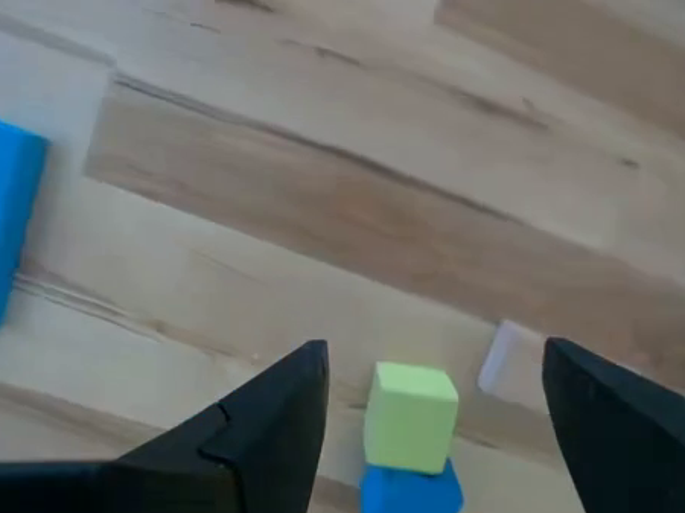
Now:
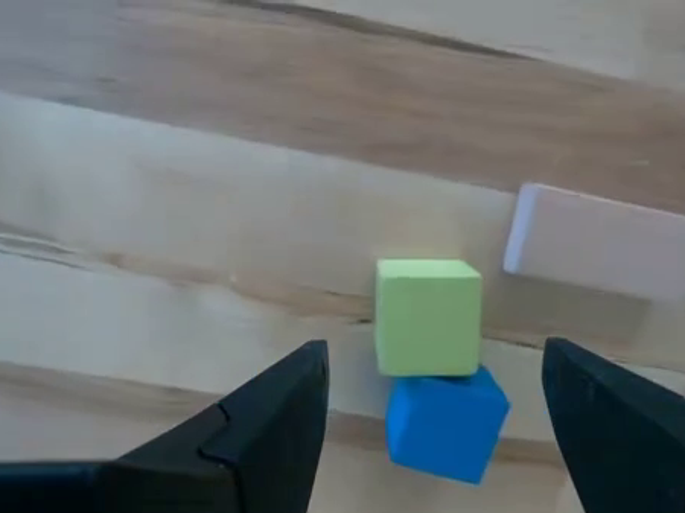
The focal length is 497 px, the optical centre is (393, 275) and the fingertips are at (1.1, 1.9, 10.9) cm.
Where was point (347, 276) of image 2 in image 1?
[349, 369]
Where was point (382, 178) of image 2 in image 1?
[390, 297]
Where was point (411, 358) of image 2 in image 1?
[392, 450]
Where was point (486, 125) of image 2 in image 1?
[480, 268]
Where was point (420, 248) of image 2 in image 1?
[413, 358]
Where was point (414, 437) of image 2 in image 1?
out of view
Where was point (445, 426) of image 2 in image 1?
out of view
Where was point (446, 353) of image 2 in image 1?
[421, 450]
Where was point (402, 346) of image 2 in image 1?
[387, 437]
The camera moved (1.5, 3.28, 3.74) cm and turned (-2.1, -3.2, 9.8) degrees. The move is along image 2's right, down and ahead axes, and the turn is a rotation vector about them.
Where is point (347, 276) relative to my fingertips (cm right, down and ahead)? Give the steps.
Same point in image 1: (349, 369)
Lens distortion: small
Without the rotation = (349, 369) rotated by (2.1, 3.2, -9.8) degrees = (392, 354)
Parallax in y = 354 - 276 = 78 px
Pixels from centre = 354 - 275 = 79 px
Depth = (focal length * move down - pixels from centre * move ahead) / parallax = (497 * 3.28 - 79 * 3.74) / 78 = (1630.16 - 295.46) / 78 = 1334.7 / 78 = 17.1 cm
Right of the camera = (x - centre x) * depth / focal length = (347 - 393) * 17.1 / 497 = -1.6 cm
Down from the camera = (y - centre y) * depth / focal length = (276 - 275) * 17.1 / 497 = 0.0 cm
From the fingertips = (right, down, depth) - fingertips = (-1.6, 0.0, 17.1) - (1.1, 1.9, 10.9) = (-2.7, -1.9, 6.2) cm
Would the fingertips close on that exact spot? no
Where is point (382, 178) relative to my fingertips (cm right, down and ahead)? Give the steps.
Same point in image 1: (390, 297)
Lens distortion: small
Without the rotation = (390, 297) rotated by (2.1, 3.2, -9.8) degrees = (420, 277)
Parallax in y = 277 - 178 = 99 px
Pixels from centre = 277 - 275 = 2 px
Depth = (focal length * move down - pixels from centre * move ahead) / parallax = (497 * 3.28 - 2 * 3.74) / 99 = (1630.16 - 7.48) / 99 = 1622.68 / 99 = 16.4 cm
Right of the camera = (x - centre x) * depth / focal length = (382 - 393) * 16.4 / 497 = -0.4 cm
Down from the camera = (y - centre y) * depth / focal length = (178 - 275) * 16.4 / 497 = -3.2 cm
From the fingertips = (right, down, depth) - fingertips = (-0.4, -3.2, 16.4) - (1.1, 1.9, 10.9) = (-1.5, -5.1, 5.5) cm
Would the fingertips close on that exact spot? no
